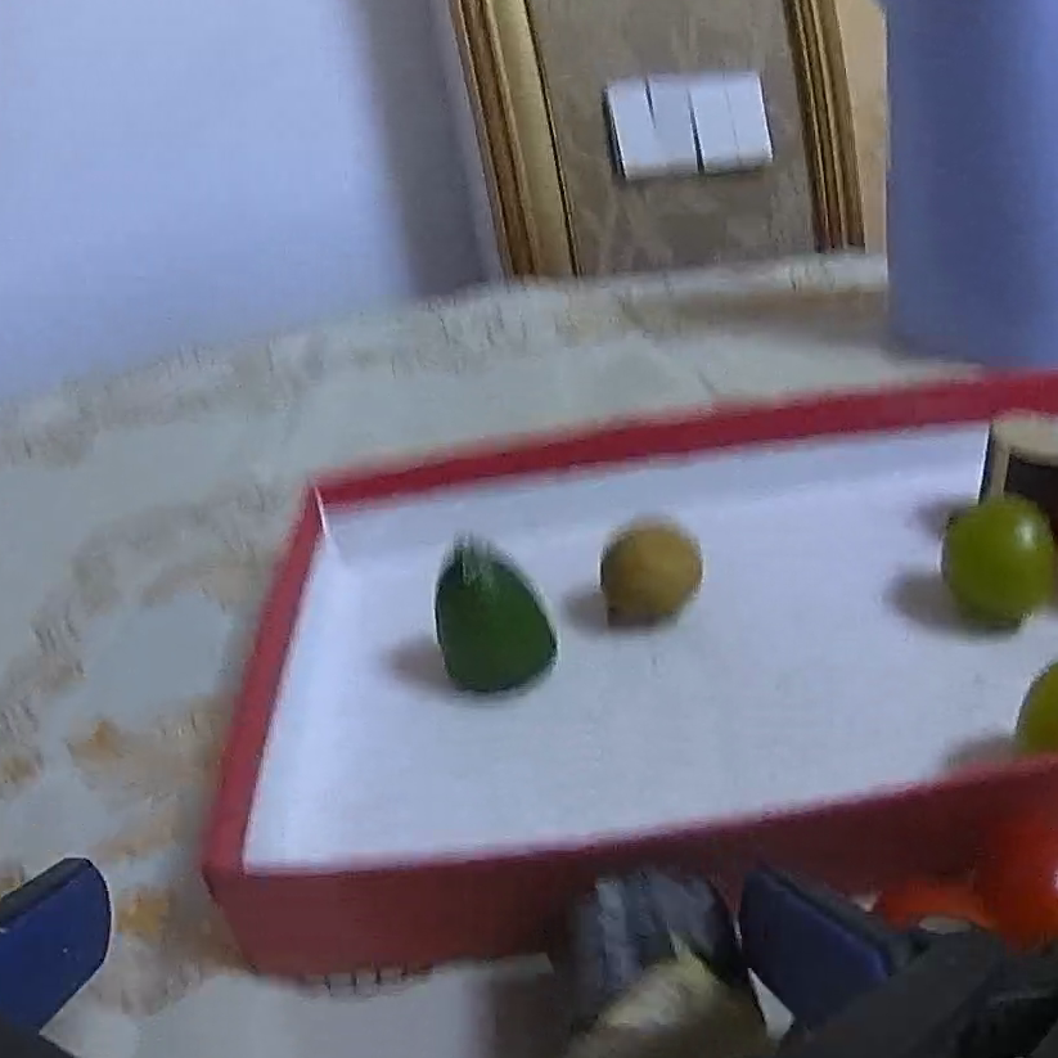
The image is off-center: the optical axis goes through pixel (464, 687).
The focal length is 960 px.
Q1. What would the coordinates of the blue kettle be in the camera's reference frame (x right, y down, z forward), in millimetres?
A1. (285, -190, 361)

